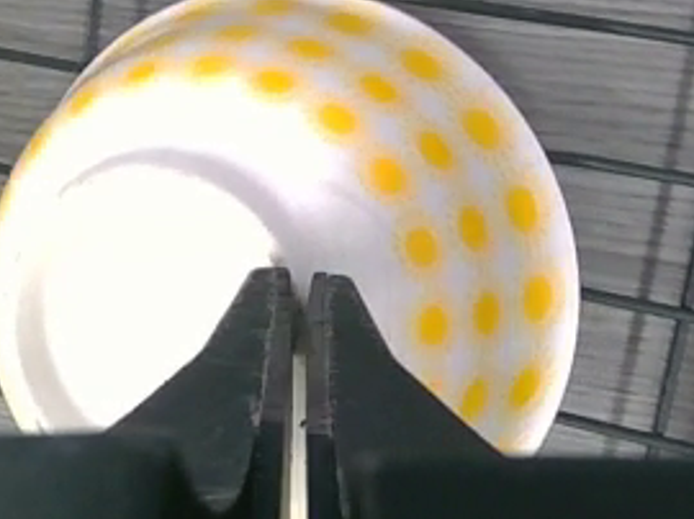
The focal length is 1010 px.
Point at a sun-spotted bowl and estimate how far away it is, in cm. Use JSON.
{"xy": [271, 127], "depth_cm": 15.2}
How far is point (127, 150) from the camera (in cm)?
15.3
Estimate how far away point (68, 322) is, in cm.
15.5
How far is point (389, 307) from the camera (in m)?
0.149
